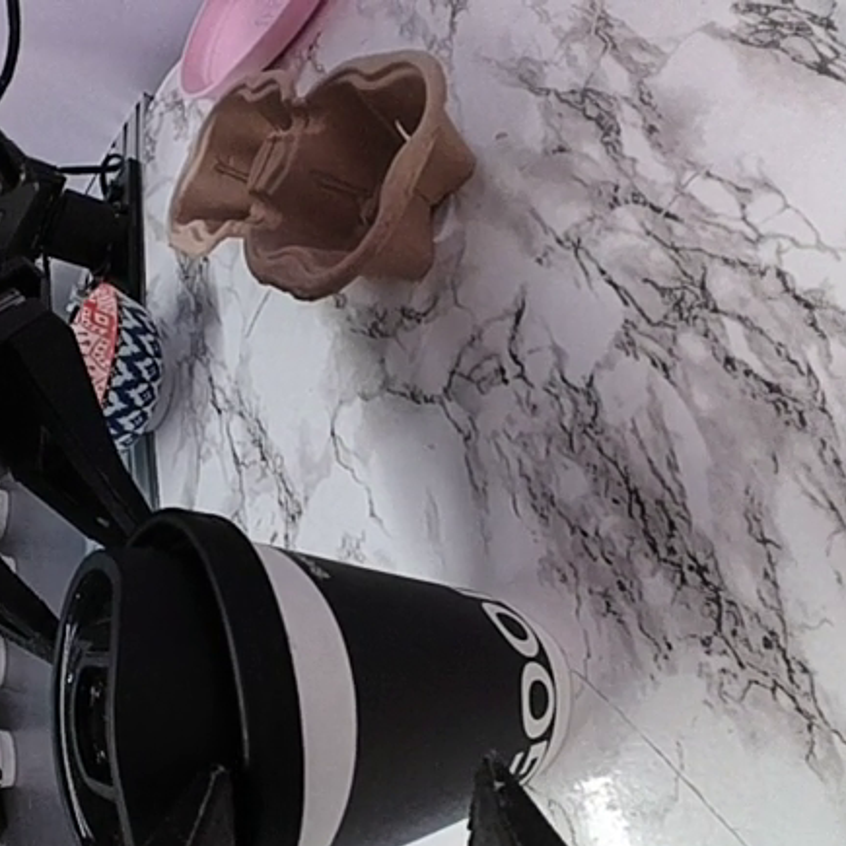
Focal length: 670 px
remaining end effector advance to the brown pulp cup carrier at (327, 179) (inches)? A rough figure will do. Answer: 10 inches.
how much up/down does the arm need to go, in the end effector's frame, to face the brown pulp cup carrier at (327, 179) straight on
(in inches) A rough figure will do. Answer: Up 3 inches.
